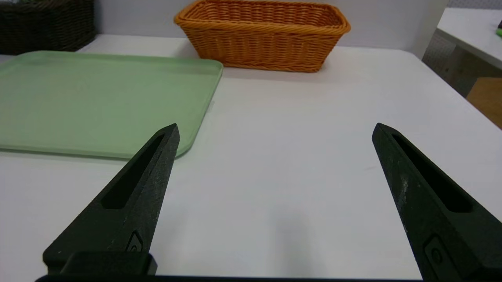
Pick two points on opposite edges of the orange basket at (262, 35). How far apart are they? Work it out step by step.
Actual size ≈ 25.3 cm
Edge pixels: (183, 30), (339, 39)
Size in pixels = √((339 - 183)² + (39 - 30)²) = 156 px
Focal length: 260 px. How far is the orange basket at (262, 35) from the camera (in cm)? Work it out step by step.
Distance = focal length · actual size / size in pixels = 260 · 25.3 / 156 = 42.2 cm
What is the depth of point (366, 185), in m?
0.26
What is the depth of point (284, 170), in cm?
27.0
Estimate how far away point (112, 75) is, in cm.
43.0
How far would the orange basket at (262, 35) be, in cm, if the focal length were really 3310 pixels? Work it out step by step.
Distance = focal length · actual size / size in pixels = 3310 · 25.3 / 156 = 536.8 cm
